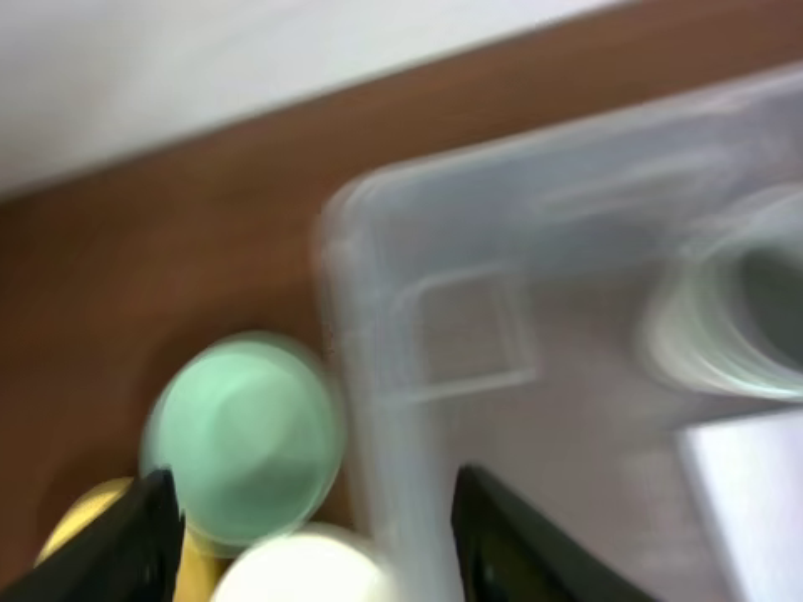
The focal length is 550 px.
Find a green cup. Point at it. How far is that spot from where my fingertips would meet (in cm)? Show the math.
Where the fingertips would meet: pixel (317, 494), depth ≈ 9.5 cm
Green cup: pixel (245, 427), depth ≈ 38.0 cm
Ahead = object depth − fingertip depth = 38.0 − 9.5 = 28.5 cm
Right of the fingertips ≈ -5.3 cm
Down from the fingertips ≈ 5.4 cm
Straight-line distance = √(ahead² + right² + down²) = √(28.5² + (-5.3)² + 5.4²) = 29.5 cm
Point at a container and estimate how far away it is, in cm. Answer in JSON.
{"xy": [506, 243], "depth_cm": 32.6}
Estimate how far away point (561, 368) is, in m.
0.335
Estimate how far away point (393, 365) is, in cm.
36.6
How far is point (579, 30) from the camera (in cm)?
39.0
